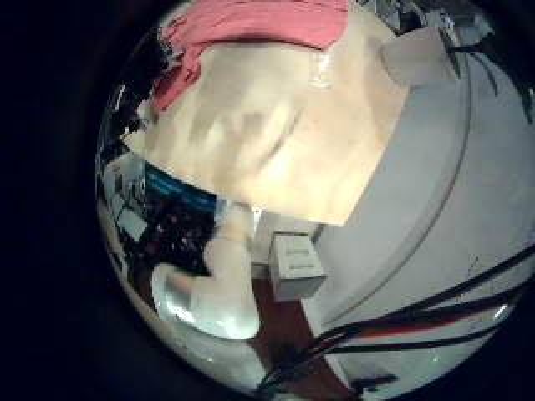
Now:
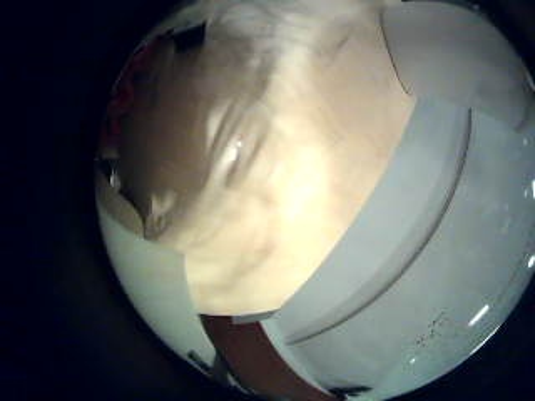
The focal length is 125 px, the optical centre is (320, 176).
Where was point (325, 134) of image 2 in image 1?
[369, 103]
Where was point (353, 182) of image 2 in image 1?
[382, 123]
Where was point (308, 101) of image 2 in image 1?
[364, 94]
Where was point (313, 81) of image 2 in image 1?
[364, 88]
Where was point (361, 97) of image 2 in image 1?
[378, 91]
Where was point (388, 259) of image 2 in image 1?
[422, 212]
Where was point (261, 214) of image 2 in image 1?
[353, 125]
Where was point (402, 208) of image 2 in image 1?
[427, 169]
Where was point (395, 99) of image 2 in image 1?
[393, 90]
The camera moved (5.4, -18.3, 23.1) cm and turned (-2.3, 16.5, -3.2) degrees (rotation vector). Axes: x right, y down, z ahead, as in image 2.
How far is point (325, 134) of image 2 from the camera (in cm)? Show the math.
In image 1: (369, 103)
Lens distortion: too large to triangulate
Depth by eye ≈ 10.4 cm
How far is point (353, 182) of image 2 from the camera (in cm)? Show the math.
In image 1: (382, 123)
Lens distortion: too large to triangulate
Depth by eye ≈ 15.6 cm
